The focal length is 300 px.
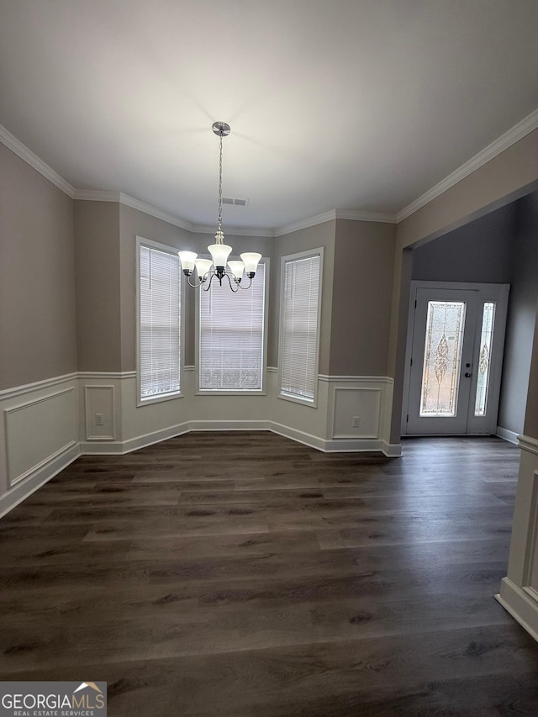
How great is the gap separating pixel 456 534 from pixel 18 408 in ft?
12.1

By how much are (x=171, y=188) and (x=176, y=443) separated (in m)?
3.02

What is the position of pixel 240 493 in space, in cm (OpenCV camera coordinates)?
(-26, 126, 282)

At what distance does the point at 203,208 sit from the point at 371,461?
144 inches

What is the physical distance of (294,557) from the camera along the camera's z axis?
2047 mm

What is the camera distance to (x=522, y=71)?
162 centimetres

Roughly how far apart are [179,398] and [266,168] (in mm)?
3019

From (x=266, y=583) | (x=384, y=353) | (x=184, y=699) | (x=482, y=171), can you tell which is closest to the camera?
(x=184, y=699)

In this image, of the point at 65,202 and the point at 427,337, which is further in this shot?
the point at 427,337

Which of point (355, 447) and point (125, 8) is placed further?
point (355, 447)

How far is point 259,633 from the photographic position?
1.52 meters

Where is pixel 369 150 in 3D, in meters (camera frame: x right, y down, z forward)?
(0.79, -1.63, 2.37)

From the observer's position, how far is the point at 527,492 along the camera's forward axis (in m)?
1.67

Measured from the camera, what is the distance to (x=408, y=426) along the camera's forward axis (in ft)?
15.0

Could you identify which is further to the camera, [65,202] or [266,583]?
[65,202]

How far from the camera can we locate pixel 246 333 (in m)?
4.48

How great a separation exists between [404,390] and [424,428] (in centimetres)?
67

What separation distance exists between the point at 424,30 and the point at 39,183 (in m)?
3.09

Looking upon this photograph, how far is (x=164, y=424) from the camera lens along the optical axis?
409cm

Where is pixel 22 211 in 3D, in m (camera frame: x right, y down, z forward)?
(-2.07, -1.23, 2.54)

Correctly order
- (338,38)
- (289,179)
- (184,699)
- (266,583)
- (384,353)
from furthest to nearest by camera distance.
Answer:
(384,353)
(289,179)
(266,583)
(338,38)
(184,699)

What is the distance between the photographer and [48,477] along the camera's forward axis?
2971 mm

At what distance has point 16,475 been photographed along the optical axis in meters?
2.56
